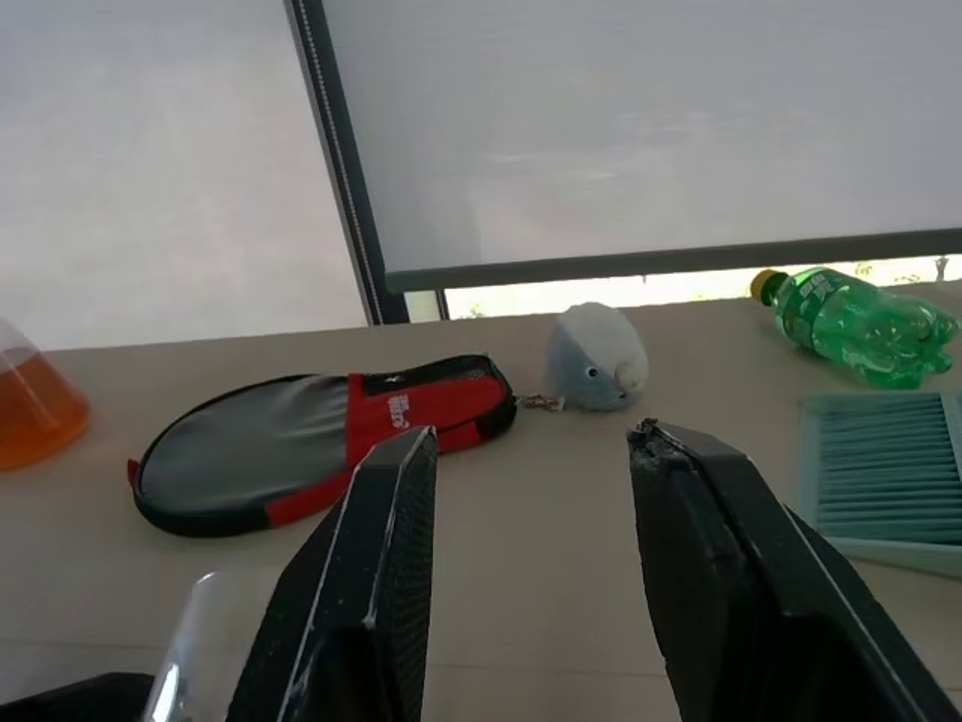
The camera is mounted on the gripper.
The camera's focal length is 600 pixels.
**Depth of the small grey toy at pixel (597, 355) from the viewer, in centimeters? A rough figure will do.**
Its depth is about 40 cm.

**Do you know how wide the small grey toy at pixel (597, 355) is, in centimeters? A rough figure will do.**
I'd estimate 7 cm.

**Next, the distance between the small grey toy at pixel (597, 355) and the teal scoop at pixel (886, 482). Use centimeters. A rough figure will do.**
~18 cm

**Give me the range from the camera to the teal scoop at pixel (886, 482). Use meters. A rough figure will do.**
It's 0.31 m away.

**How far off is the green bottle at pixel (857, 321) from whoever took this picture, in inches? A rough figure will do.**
Looks like 16 in.

